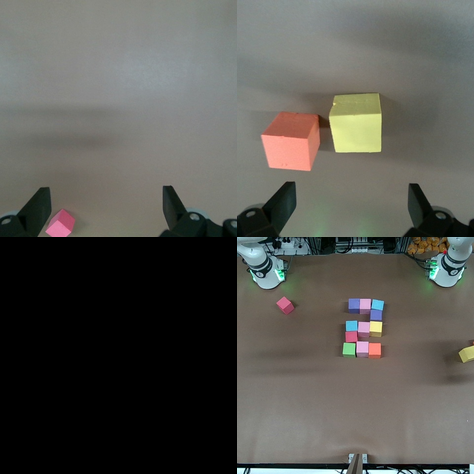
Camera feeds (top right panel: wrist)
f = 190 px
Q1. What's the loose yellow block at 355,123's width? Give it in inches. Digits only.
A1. 2.5

